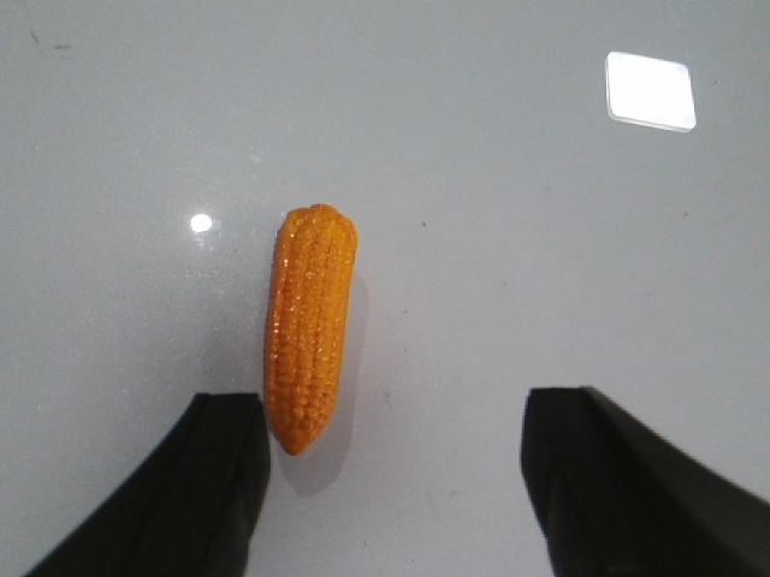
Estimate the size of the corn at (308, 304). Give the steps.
Physical size ~ 13.5 cm
Edge pixels: (289, 452), (321, 204)
Size in pixels = sqrt((321 - 289)**2 + (452 - 204)**2) = 250 px
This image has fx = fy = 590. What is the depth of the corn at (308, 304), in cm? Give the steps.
Depth = focal length * physical size / size in pixels = 590 * 13.5 / 250 = 31.9 cm
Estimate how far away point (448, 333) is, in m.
0.355
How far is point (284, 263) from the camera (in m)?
0.317
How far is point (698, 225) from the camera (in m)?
0.418
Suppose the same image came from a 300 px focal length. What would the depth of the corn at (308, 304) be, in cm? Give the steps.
Depth = focal length * physical size / size in pixels = 300 * 13.5 / 250 = 16.2 cm
